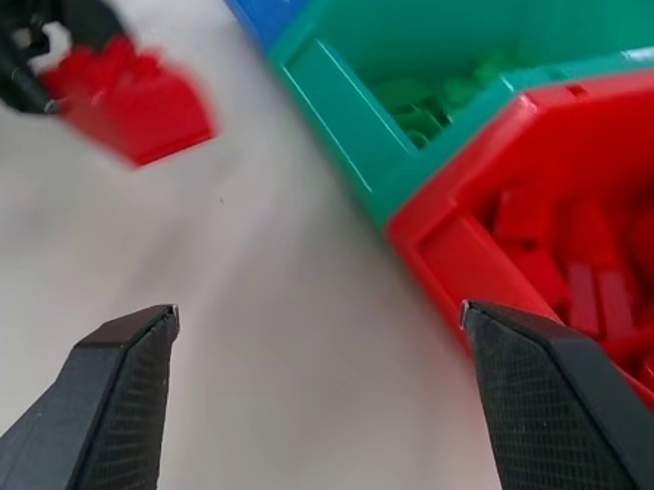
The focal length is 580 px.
[INFO] camera range to pixel (623,294): 8 inches
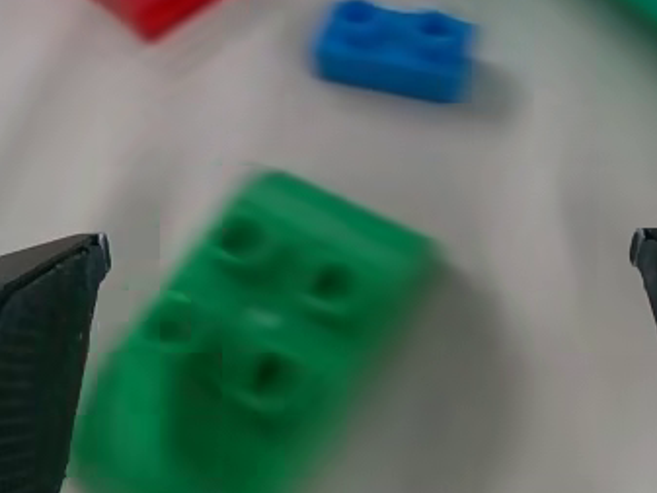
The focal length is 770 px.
[INFO] camera range to pixel (390,318): 5 inches
